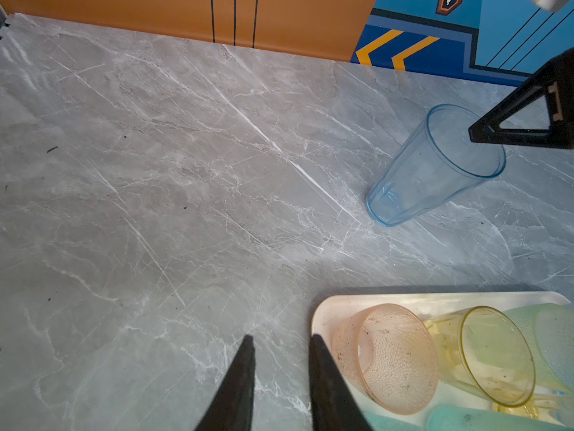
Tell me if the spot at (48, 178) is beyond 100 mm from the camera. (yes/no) yes
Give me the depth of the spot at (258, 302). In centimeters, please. About 27.0 cm from the camera.
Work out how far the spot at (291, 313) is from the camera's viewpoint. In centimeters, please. Estimated at 27.2 cm.
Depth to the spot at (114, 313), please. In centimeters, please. That's 23.8 cm.
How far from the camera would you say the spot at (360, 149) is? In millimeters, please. That's 392 mm.
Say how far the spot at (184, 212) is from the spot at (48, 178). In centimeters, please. It comes to 15.6 cm.
